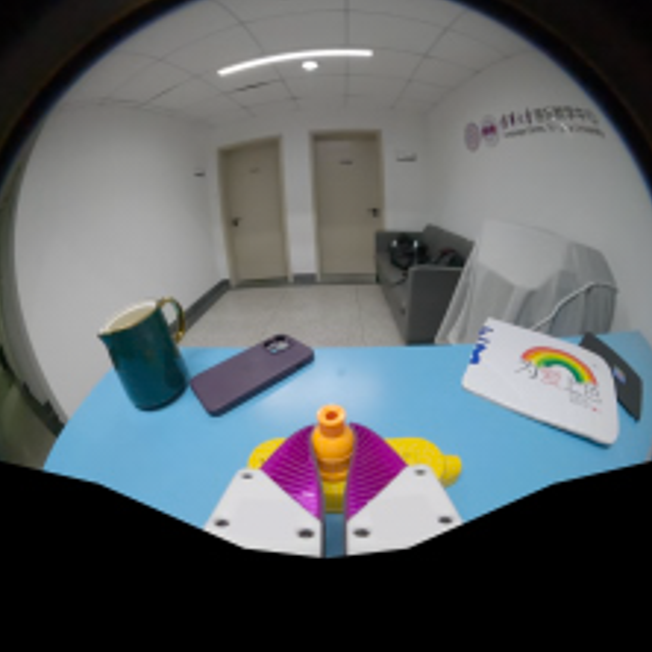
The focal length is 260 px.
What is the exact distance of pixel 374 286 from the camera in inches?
126.74

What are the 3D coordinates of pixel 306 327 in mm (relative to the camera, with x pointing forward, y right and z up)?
(2303, -171, -13)

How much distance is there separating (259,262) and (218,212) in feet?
3.096

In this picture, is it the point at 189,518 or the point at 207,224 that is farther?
the point at 207,224

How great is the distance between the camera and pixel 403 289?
2.043m

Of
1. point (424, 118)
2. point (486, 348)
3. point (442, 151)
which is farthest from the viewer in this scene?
point (424, 118)

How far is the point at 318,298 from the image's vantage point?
9.575ft

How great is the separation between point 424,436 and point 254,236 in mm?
3550

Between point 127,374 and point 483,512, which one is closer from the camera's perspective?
point 483,512

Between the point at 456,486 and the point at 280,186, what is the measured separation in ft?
11.598

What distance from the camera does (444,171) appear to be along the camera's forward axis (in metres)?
2.235

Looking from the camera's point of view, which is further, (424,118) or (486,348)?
(424,118)

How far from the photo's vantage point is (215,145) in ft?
8.621

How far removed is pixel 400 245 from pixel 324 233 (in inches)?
47.09

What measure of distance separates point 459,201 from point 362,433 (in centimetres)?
266.8

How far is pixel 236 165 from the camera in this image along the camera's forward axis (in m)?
2.867

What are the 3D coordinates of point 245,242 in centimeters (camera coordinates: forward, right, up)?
(336.3, -113.5, 117.7)

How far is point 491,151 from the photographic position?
1.299 metres

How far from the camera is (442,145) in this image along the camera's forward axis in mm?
2120

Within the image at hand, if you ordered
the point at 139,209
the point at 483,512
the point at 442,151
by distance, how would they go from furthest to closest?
the point at 442,151 → the point at 139,209 → the point at 483,512

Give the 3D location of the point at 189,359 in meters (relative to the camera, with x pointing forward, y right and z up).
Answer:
(0.358, -0.212, -0.053)

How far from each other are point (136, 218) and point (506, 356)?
256.9cm

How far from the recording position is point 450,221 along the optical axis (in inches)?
92.72
